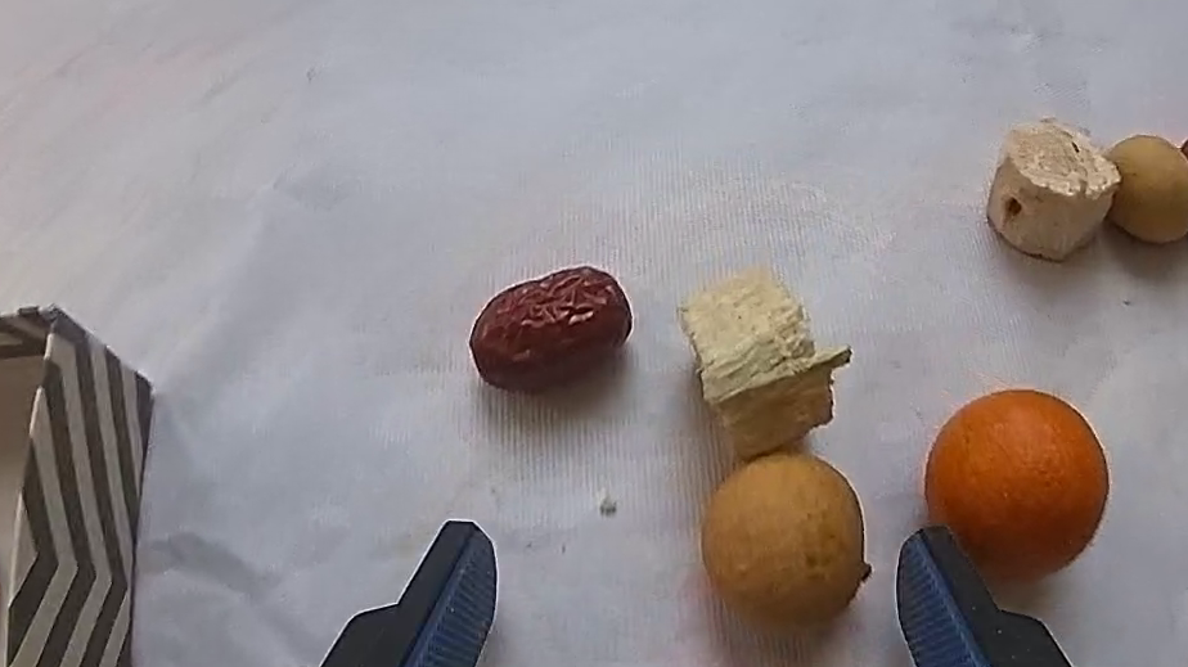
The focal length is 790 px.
Q1. How much distance separates the camera from the small yellow-brown fruit located at (x=1156, y=199)? Roughly is fine. Tell me briefly.
A1. Roughly 15 cm.

Q2. How far does the camera sit from the tan round fruit located at (x=784, y=542)? Roughly is fine. Tell me briefly.
A2. About 11 cm from the camera.

Q3. would the tan round fruit located at (x=784, y=542) be more than 1 cm across
True or false?
A3. true

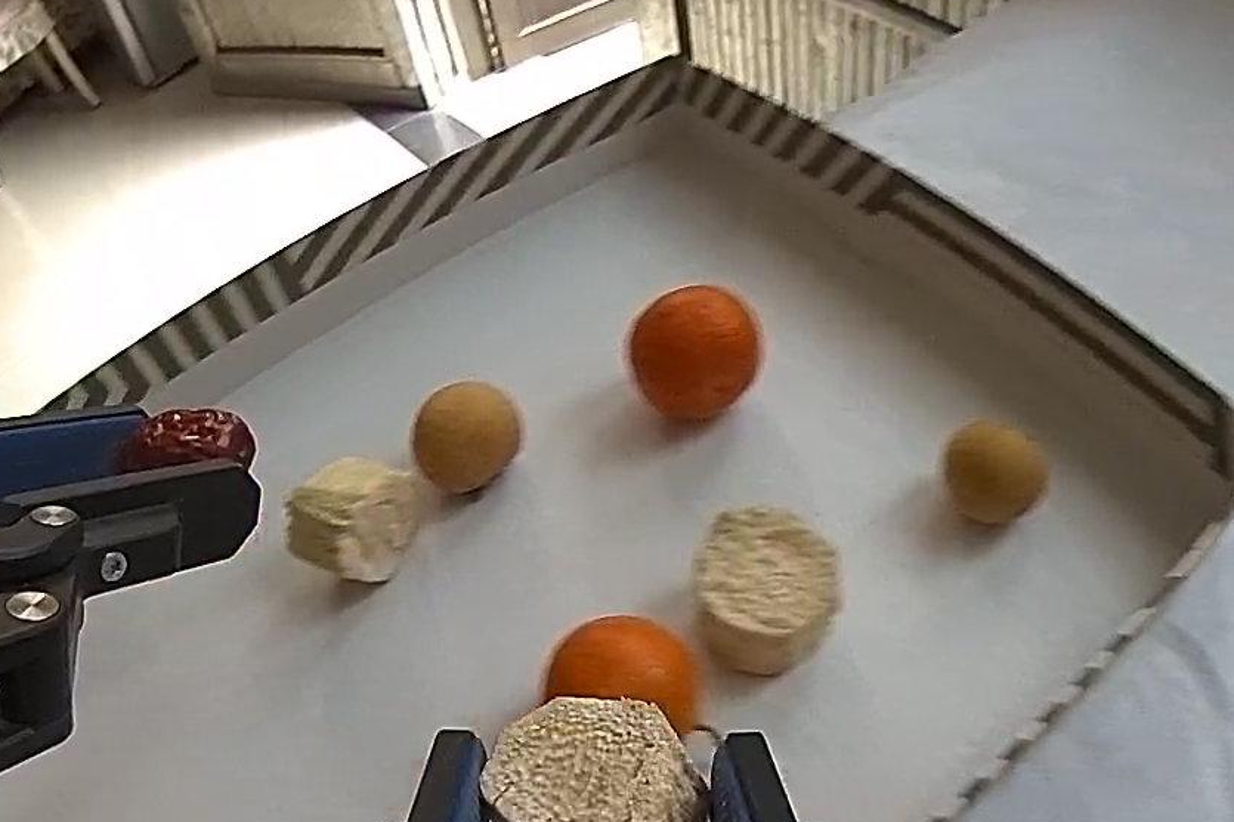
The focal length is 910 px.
Q4. How much distance separates the camera from the orange located at (x=693, y=352)? Roughly is fine. Tell me briefly.
A4. Roughly 21 cm.

Q5. How far does the camera sit from the pale cut chunk located at (x=760, y=572)? Roughly is fine. Tell me briefly.
A5. About 18 cm from the camera.

Q6. would the pale cut chunk located at (x=760, y=572) be more than 6 cm across
True or false?
A6. false

